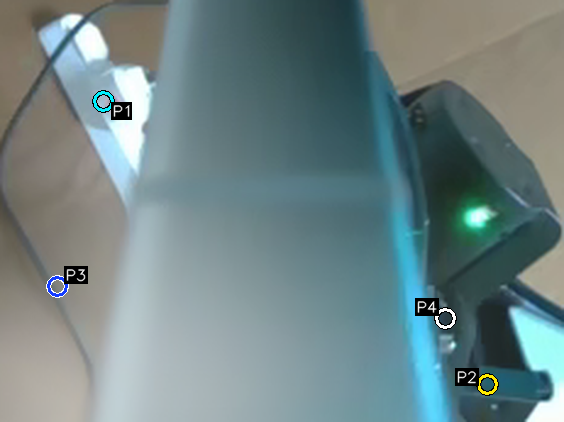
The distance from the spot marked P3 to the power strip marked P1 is 17.1 centimetres.
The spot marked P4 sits 28.7 centimetres from the camera.
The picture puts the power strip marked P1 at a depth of 64.3 centimetres.
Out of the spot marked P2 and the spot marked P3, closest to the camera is the spot marked P2.
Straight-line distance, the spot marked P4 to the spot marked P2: 5.1 centimetres.
